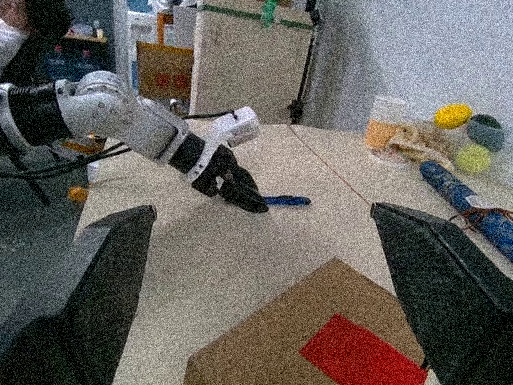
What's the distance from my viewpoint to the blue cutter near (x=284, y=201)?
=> ~0.435 m
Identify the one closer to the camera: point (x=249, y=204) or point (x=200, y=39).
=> point (x=249, y=204)
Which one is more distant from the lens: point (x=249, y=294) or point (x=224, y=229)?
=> point (x=224, y=229)
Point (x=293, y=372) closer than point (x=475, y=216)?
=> yes
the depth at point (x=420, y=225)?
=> ~0.077 m
